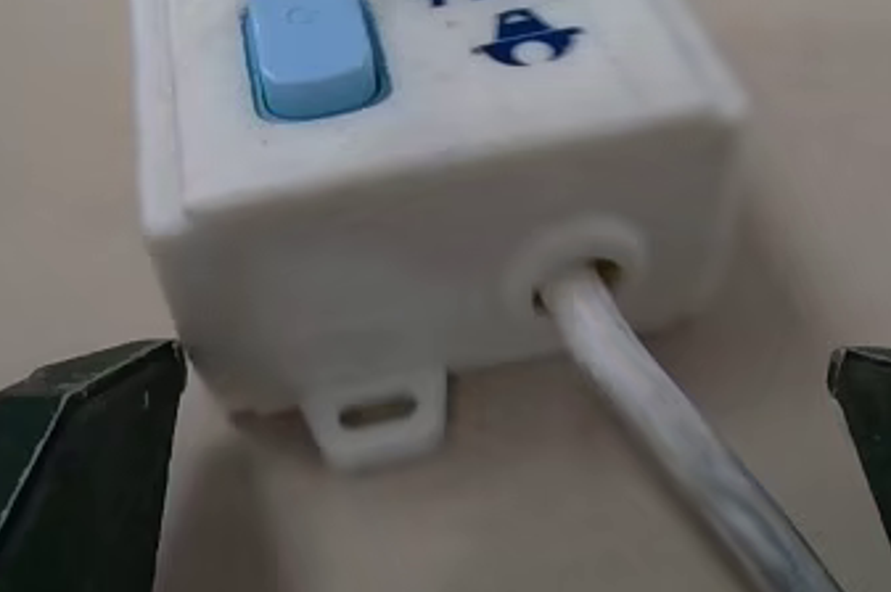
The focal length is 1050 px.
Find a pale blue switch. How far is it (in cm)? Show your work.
Pixel: (310, 46)
Endpoints: (247, 61), (375, 31)
Size in the image = √((375 − 247)² + (61 − 31)²) = 131 px
Real size ≈ 1.3 cm
Depth = focal length × real size / size in the image = 1050 × 1.3 / 131 = 10.4 cm
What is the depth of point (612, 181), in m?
0.10
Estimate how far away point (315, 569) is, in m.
0.10
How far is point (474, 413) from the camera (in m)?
0.12
